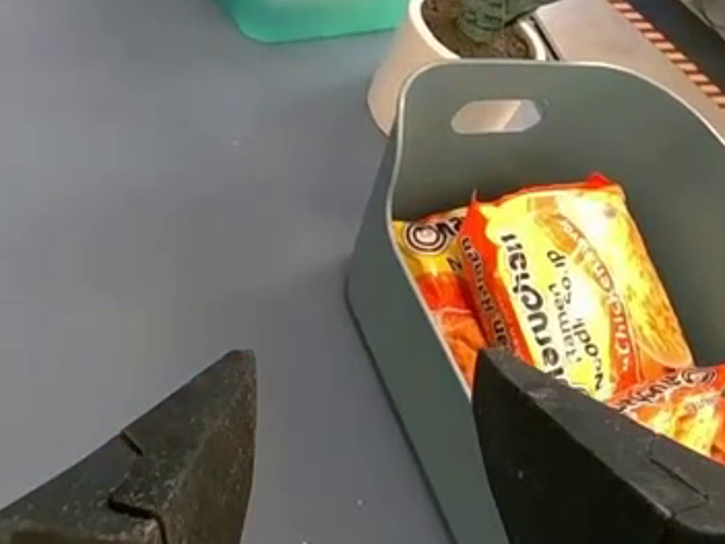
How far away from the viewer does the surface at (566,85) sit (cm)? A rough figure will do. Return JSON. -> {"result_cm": 34}
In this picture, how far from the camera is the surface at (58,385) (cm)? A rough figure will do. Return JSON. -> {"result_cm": 27}
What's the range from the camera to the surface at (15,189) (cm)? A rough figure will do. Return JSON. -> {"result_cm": 32}
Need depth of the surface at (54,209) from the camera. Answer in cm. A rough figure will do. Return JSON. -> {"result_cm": 32}
